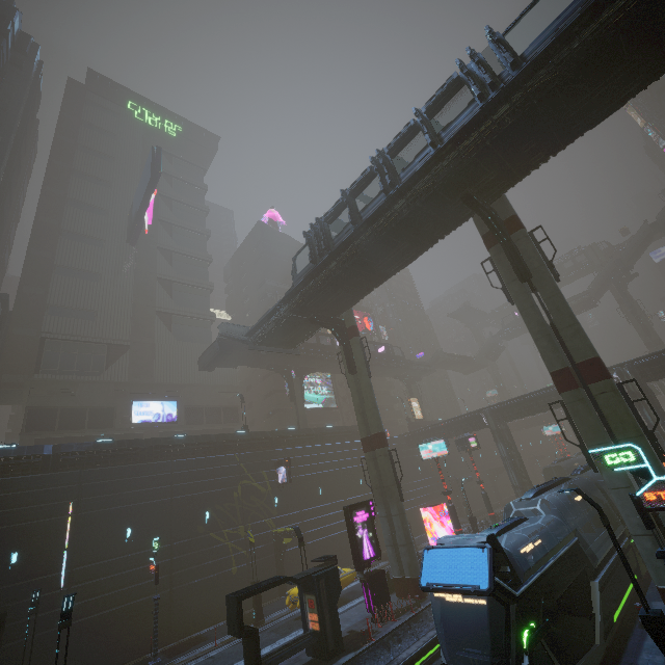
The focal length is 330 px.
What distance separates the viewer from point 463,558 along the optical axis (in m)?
10.5

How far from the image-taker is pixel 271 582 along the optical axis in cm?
1592

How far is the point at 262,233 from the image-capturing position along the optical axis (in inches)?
2539

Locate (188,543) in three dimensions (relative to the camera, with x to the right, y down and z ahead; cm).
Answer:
(-1114, 1637, 2573)

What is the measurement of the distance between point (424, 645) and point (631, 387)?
94.1 feet

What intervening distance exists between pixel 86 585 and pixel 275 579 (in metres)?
14.5

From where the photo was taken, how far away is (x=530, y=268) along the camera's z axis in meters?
18.2

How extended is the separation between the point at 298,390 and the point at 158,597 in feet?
83.8

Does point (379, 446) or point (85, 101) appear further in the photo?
point (85, 101)

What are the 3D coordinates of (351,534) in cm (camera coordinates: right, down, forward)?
(117, 1226, 2017)

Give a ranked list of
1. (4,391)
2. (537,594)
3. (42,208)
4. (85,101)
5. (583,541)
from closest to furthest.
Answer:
(537,594) → (583,541) → (4,391) → (42,208) → (85,101)

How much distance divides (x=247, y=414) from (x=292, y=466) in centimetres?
2313

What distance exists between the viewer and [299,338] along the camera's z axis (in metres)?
30.8

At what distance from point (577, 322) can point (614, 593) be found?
1166 cm

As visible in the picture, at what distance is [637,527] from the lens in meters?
13.7

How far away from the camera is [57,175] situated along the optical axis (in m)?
51.5

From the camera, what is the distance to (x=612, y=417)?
14773 millimetres

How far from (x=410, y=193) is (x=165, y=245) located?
160 feet

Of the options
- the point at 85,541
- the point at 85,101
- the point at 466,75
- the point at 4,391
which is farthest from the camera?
the point at 85,101

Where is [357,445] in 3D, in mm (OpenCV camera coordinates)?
(3161, 13997, 41281)

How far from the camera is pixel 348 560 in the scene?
33.8m

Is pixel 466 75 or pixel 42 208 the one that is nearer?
pixel 466 75

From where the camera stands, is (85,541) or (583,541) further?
(85,541)
